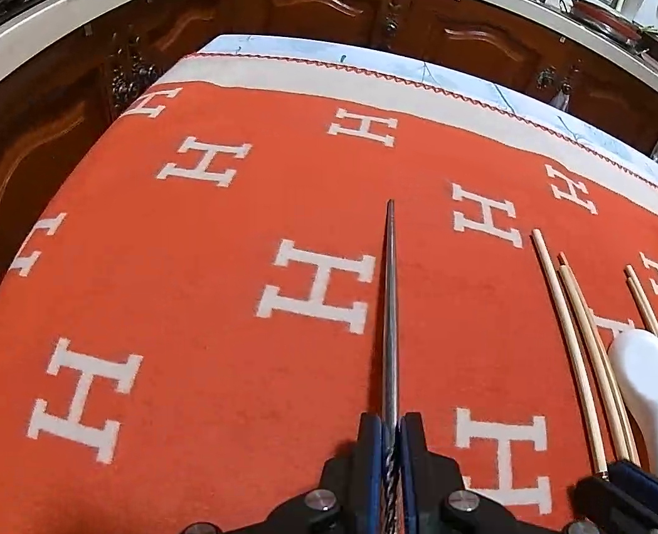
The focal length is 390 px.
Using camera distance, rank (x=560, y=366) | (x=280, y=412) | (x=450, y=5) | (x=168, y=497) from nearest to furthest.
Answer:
1. (x=168, y=497)
2. (x=280, y=412)
3. (x=560, y=366)
4. (x=450, y=5)

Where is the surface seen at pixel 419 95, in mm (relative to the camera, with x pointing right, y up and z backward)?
(77, 160, -324)

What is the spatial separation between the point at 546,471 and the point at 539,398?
35mm

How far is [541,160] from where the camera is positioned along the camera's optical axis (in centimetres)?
29.2

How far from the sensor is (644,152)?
0.763 metres

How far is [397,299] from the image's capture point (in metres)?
0.174

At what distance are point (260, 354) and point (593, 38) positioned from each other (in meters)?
0.923

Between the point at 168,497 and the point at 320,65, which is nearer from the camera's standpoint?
the point at 168,497

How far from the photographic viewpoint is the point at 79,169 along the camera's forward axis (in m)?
0.210

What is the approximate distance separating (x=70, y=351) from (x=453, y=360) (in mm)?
168

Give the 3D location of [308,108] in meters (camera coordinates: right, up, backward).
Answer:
(-0.018, 0.121, -0.277)

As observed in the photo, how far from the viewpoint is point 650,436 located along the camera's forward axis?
0.126 meters

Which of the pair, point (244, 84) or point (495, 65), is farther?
point (495, 65)

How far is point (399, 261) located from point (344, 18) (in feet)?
2.366

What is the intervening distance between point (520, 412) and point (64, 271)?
22.7 cm

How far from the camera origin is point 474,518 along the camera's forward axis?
61mm

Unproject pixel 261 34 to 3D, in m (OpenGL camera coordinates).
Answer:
(-0.163, 0.516, -0.731)

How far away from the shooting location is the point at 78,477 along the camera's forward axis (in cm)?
10.6

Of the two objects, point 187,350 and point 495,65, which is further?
point 495,65

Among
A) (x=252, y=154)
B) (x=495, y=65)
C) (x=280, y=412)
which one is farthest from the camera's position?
(x=495, y=65)

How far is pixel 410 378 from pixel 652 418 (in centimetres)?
12.8

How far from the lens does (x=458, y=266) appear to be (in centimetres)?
19.3

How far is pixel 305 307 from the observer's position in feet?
0.542
